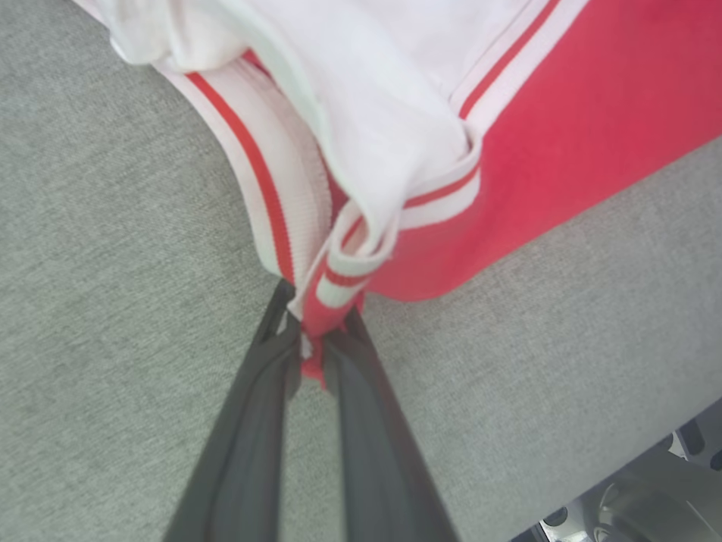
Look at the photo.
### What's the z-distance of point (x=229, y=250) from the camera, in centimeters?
12.4 centimeters.

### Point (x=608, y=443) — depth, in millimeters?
171 millimeters.

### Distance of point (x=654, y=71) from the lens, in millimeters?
138 millimeters.

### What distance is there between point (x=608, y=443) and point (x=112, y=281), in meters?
0.213 meters.

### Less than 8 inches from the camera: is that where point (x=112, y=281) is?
Yes.

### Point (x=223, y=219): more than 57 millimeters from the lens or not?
Yes.

